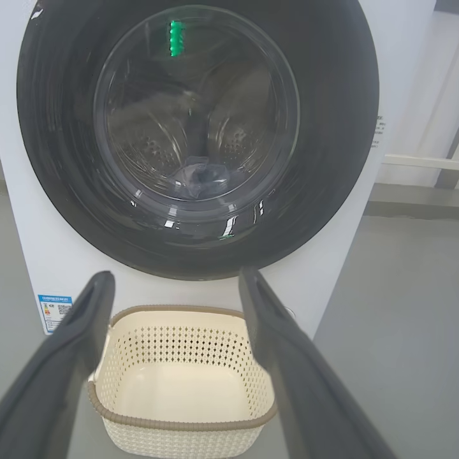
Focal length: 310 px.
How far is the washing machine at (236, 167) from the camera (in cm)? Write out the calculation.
Physical size: about 55.5 cm
Edge pixels: (2, 167), (377, 167)
Size in pixels = 377 - 2 = 375 px
Depth = focal length * physical size / size in pixels = 310 * 55.5 / 375 = 45.9 cm
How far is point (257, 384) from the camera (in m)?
0.507
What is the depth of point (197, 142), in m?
0.500
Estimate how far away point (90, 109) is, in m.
0.424
